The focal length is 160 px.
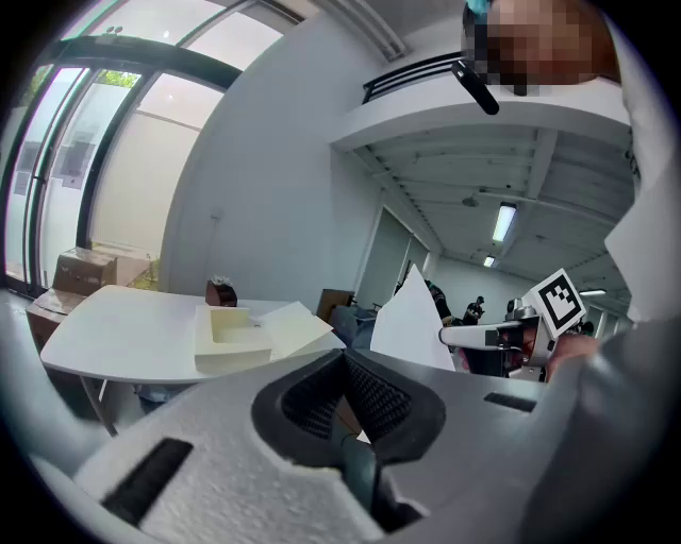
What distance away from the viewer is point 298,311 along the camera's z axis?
0.82 metres

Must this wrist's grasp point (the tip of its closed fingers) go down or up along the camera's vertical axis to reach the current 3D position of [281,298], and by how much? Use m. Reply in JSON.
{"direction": "down", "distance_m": 0.231}

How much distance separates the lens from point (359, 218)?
2.14 metres

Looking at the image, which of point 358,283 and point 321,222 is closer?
point 321,222

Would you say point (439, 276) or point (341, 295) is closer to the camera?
point (341, 295)

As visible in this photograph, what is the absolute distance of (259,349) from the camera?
45.1 centimetres

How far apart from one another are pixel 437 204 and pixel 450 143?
1.43 m

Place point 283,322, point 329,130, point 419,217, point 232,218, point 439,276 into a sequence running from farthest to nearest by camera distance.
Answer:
point 439,276 → point 419,217 → point 329,130 → point 232,218 → point 283,322

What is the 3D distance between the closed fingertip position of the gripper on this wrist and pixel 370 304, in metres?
3.03

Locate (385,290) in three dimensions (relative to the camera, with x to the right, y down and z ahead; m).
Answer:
(0.938, 0.400, 3.317)

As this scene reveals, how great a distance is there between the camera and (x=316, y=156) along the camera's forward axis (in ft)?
4.91

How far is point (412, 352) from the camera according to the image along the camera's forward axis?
7.94 inches

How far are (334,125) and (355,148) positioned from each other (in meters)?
0.40

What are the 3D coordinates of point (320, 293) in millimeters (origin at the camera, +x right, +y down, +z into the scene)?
(-262, 281, 2015)

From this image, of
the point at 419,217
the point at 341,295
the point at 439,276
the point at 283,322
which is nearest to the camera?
the point at 283,322

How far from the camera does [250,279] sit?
1389 mm

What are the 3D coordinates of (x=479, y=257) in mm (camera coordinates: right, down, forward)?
(3798, -390, 3621)

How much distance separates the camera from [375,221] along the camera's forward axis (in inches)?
93.38

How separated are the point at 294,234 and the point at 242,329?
1157mm

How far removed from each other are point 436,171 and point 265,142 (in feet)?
6.73

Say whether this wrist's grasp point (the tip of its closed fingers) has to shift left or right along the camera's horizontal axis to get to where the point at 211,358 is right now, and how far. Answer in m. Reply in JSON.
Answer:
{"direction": "left", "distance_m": 0.384}

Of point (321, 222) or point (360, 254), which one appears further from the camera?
point (360, 254)

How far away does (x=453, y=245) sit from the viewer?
421.6 cm

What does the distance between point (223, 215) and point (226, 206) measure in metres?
0.07

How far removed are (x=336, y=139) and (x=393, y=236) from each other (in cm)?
201.5

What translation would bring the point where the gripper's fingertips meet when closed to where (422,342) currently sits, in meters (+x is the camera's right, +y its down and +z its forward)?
(0.109, 0.049, 0.095)

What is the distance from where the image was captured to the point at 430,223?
343.8 centimetres
